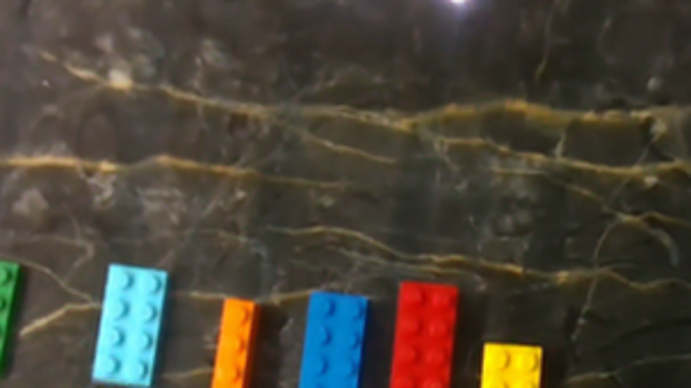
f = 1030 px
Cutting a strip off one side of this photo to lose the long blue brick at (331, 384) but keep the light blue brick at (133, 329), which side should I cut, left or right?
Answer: right
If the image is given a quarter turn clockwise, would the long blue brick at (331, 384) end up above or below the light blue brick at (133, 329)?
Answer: below
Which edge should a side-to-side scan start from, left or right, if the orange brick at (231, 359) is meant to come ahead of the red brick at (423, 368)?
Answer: left
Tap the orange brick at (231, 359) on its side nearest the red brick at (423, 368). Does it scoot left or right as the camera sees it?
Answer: left
